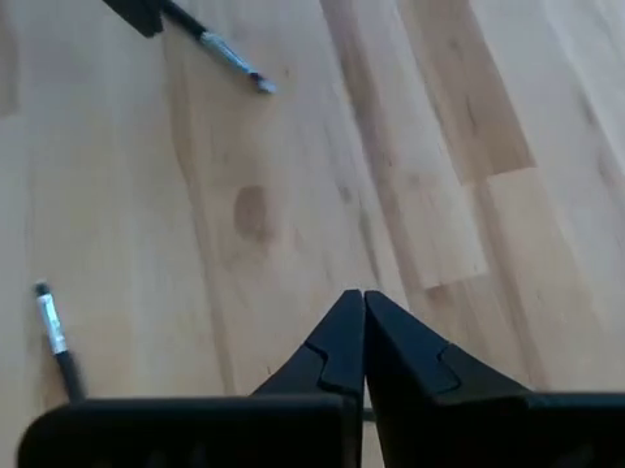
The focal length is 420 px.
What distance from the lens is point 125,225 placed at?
0.22 metres

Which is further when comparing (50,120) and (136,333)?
(50,120)

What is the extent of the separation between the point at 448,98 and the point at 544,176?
0.220 feet

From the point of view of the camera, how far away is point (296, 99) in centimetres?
23.7

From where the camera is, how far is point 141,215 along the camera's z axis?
0.22 meters

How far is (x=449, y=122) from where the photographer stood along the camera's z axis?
23.0 cm

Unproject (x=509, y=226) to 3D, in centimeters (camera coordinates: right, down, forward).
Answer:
(10.1, -0.4, 21.2)

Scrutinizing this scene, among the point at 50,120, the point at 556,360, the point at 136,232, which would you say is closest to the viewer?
the point at 556,360

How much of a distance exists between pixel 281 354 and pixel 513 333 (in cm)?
11.0

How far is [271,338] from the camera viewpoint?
20.1 centimetres

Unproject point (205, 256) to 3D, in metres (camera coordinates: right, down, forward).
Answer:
(-0.053, 0.011, 0.214)

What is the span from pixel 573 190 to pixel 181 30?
0.785 ft

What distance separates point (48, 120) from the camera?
239mm

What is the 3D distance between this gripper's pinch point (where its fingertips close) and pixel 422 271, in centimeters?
10.6

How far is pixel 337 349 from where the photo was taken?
7.2cm

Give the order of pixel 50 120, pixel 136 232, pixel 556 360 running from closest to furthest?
pixel 556 360 < pixel 136 232 < pixel 50 120

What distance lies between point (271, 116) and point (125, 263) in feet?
0.36

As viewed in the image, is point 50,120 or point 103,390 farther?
point 50,120

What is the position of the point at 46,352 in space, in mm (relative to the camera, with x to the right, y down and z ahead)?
(-126, 56, 203)

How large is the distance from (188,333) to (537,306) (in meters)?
0.17

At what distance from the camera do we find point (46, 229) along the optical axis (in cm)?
22.1

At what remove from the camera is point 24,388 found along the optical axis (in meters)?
0.20

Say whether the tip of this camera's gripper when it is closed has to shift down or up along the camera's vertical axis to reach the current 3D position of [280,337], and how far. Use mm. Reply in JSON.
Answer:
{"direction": "down", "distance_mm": 31}

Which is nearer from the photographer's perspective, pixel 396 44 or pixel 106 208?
pixel 106 208

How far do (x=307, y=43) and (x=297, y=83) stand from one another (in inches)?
1.11

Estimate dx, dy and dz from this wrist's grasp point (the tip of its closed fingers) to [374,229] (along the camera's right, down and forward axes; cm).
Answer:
(1.7, -2.1, 10.6)

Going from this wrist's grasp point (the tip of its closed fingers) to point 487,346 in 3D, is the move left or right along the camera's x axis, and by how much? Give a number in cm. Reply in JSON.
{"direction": "right", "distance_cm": 6.8}
